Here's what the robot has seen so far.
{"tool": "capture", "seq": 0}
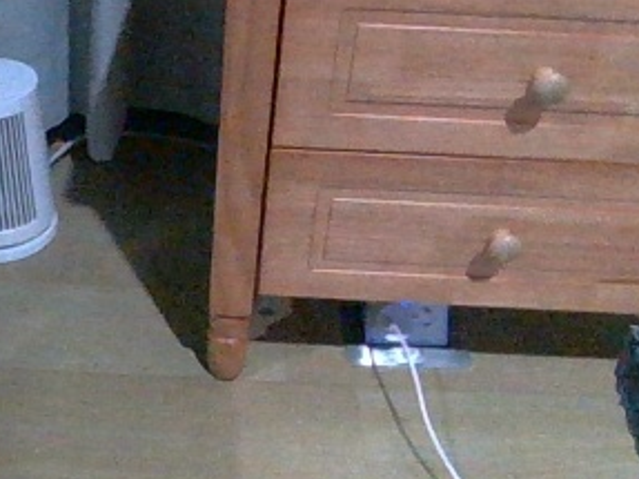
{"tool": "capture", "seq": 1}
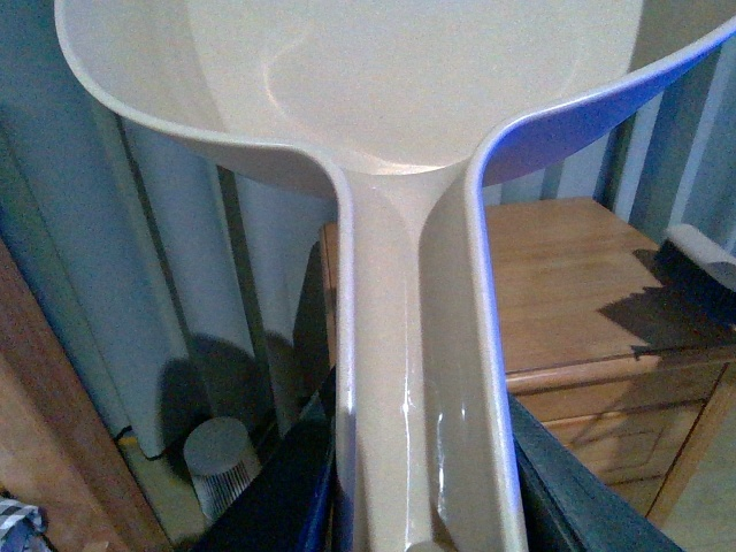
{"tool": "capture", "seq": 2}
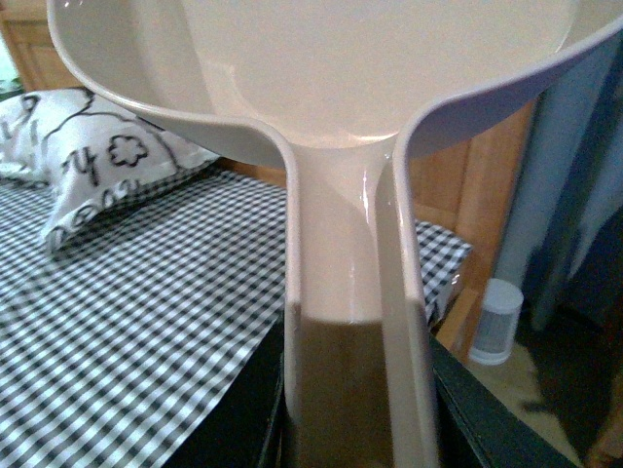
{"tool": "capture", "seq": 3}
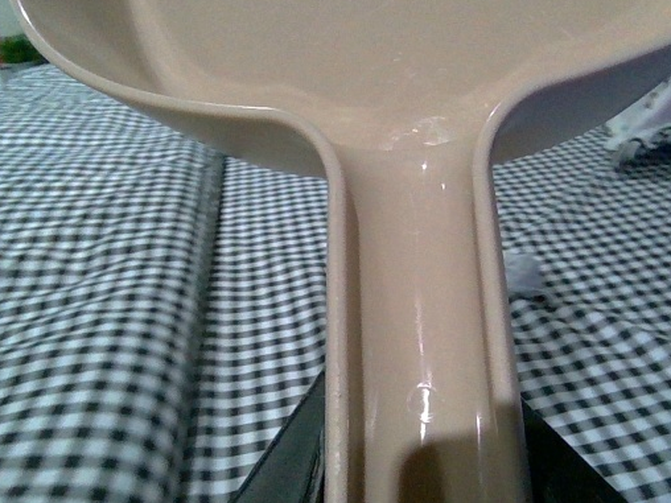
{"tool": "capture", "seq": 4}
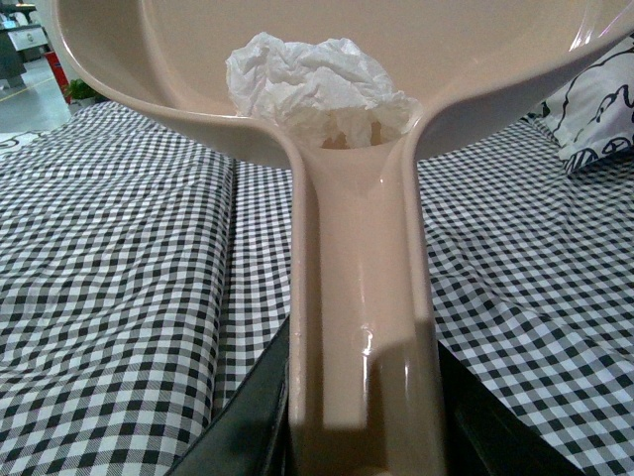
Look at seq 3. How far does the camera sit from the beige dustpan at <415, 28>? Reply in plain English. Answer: Roughly 174mm.
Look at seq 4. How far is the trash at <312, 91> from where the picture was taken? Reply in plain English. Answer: It's 120mm away.
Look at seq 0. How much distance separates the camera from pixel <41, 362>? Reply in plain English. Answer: It's roughly 836mm from the lens.
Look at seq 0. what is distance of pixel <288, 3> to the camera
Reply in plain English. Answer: The depth is 620mm.
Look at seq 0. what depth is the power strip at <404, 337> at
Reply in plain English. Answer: I'd say 895mm.
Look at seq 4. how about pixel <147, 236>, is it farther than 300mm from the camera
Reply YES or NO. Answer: YES
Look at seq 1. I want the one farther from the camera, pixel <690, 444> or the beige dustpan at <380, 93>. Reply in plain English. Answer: That's pixel <690, 444>.
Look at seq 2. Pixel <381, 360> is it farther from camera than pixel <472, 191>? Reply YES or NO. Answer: NO
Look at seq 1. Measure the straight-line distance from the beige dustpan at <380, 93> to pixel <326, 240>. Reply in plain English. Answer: My estimate is 553mm.
